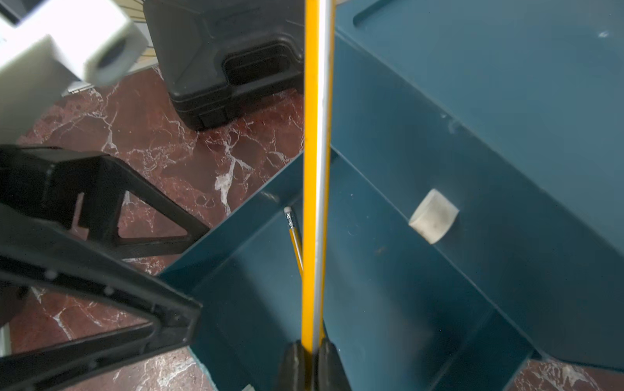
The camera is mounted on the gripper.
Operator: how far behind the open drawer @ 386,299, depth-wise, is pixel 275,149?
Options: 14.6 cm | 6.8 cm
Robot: 14.6 cm
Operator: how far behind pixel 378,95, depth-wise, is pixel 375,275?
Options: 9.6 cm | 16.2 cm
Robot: 9.6 cm
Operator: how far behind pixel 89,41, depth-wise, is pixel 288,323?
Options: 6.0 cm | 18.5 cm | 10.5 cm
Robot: 10.5 cm
